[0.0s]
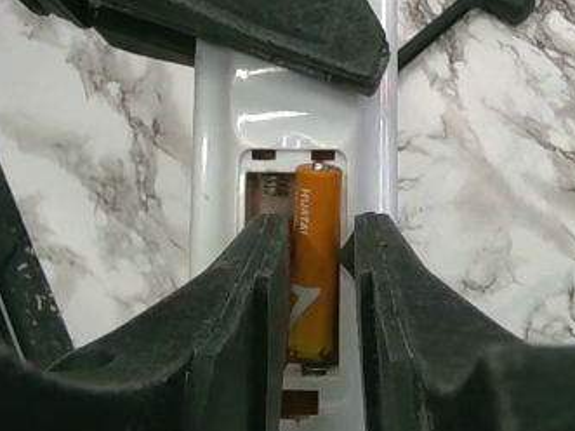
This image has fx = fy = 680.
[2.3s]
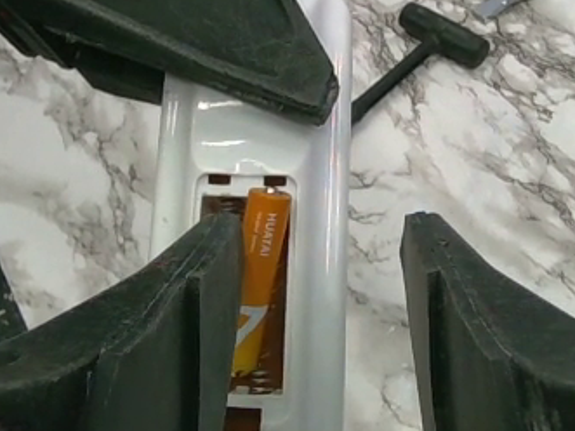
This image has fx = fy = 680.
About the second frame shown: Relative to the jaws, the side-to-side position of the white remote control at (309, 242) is 0.4 centimetres to the left.
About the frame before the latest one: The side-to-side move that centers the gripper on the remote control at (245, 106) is 1.8 centimetres to the left.
